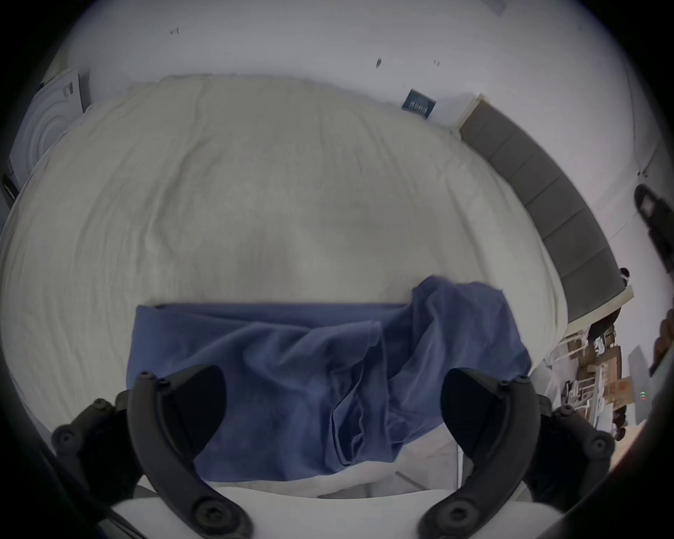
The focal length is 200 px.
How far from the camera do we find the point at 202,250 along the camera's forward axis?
166 millimetres

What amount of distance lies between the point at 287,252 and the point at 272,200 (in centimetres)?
7.1

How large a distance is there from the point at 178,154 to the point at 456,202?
0.521 m

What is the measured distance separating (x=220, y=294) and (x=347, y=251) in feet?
0.454

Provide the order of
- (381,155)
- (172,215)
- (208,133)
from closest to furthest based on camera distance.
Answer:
(172,215) < (208,133) < (381,155)

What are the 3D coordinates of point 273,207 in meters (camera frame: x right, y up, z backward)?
(-0.072, 0.071, -0.215)

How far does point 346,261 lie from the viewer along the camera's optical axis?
0.720 feet

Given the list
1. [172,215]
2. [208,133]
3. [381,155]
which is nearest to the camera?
[172,215]

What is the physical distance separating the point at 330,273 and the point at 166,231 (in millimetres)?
181

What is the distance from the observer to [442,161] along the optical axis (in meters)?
0.470

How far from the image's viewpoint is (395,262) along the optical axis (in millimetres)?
243

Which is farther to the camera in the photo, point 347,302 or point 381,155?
point 381,155

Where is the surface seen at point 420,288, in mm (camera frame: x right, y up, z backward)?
(99, -22, -228)

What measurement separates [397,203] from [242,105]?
1.253 ft

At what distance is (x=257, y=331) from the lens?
0.491ft

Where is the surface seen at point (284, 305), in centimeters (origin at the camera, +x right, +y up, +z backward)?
(-4.6, -3.2, -17.4)

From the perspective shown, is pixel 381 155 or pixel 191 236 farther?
pixel 381 155

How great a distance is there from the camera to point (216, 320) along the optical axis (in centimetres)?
14.4

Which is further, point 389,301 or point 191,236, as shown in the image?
point 389,301

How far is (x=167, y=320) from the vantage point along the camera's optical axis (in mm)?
126

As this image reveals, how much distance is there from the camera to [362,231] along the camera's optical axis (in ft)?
0.805

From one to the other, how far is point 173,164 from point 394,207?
12.93 inches

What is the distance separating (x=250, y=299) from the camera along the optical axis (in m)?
0.165
